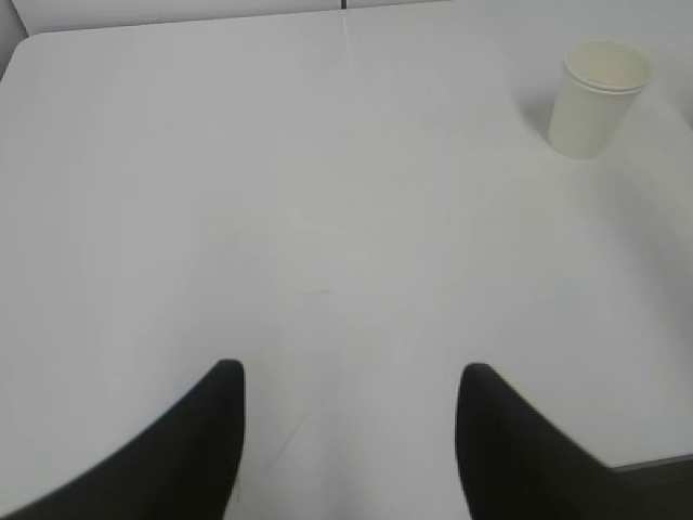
Please report the distance between the fingertips and the paper cup seen at (598,98). Measure in centimetres. Reply in plain English.
The paper cup seen at (598,98) lies roughly 41.4 cm from the fingertips.
